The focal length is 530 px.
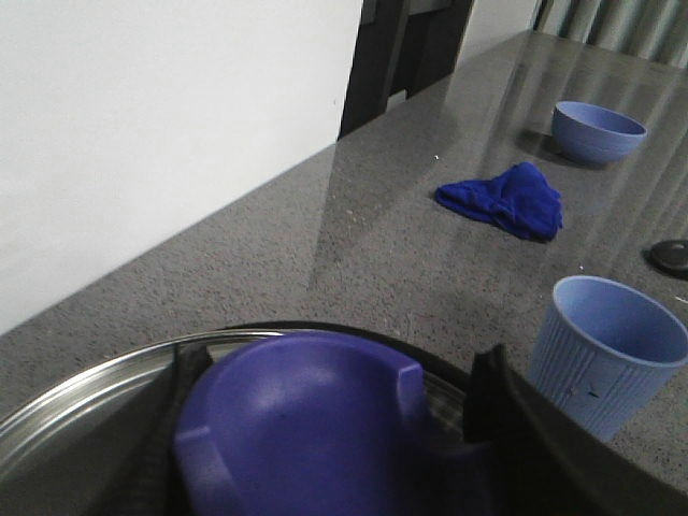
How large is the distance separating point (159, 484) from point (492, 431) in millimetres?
55

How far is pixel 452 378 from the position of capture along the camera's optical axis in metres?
0.22

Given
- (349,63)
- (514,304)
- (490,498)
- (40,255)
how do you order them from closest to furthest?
(490,498) → (40,255) → (514,304) → (349,63)

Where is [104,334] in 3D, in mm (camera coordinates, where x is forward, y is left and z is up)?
(366, 166, -69)

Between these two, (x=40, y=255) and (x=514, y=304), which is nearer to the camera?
(x=40, y=255)

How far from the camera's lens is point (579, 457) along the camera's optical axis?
2.83 inches

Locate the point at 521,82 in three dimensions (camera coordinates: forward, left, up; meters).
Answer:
(1.286, -0.429, 0.368)

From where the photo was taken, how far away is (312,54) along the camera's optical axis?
0.59m

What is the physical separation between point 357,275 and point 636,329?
0.744ft

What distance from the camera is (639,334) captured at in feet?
1.14

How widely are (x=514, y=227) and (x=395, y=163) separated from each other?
0.19 m

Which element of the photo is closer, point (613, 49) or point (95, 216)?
point (95, 216)

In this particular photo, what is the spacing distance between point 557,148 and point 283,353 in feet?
2.92

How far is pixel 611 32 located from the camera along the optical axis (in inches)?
80.13

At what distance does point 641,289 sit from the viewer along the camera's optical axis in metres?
0.56

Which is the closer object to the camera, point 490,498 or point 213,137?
point 490,498

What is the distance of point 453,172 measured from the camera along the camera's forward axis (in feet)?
2.40

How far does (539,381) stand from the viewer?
0.35m

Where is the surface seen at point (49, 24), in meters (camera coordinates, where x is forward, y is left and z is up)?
(0.303, 0.168, 0.120)

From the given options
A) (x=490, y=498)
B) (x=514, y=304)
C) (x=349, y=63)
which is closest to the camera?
(x=490, y=498)

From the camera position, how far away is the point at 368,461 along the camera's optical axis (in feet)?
0.30

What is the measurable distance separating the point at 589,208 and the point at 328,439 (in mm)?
708

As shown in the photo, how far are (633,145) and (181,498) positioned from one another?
0.87 meters
